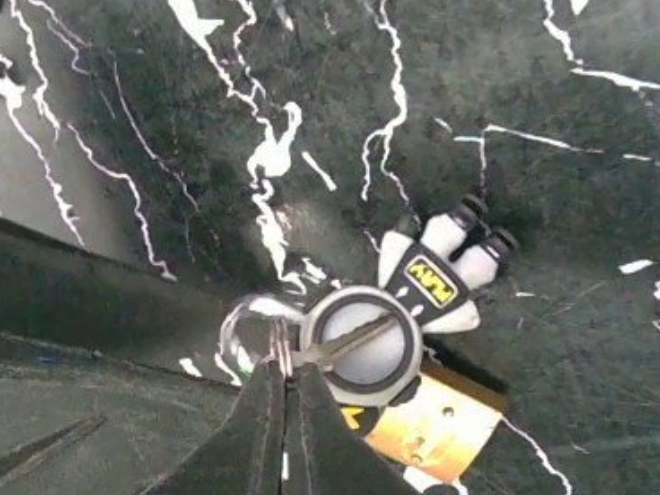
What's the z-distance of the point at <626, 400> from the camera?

186 mm

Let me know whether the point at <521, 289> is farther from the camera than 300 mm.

no

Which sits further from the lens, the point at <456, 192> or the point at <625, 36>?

the point at <456, 192>

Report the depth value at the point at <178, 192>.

208 mm

